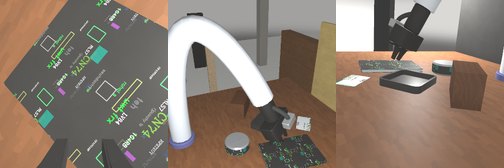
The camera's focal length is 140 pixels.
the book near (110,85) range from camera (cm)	11.4
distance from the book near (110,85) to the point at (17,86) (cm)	9.2
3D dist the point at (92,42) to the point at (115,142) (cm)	8.5
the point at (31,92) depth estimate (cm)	13.2
